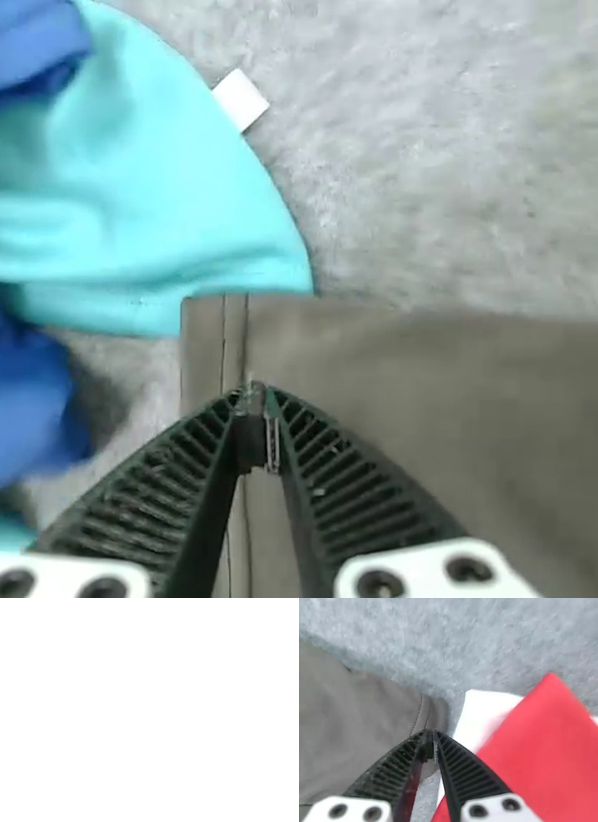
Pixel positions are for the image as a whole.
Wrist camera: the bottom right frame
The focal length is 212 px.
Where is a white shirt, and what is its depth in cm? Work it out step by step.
Location: (486, 715)
Opposite edges: (465, 698), (498, 726)
Apparent size = √((498 - 465)² + (726 - 698)²) = 43 px
Actual size ≈ 3.4 cm
Depth = focal length · actual size / apparent size = 212 · 3.4 / 43 = 16.8 cm
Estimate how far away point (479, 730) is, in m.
0.17
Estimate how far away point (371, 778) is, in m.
0.09
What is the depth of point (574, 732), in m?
0.16
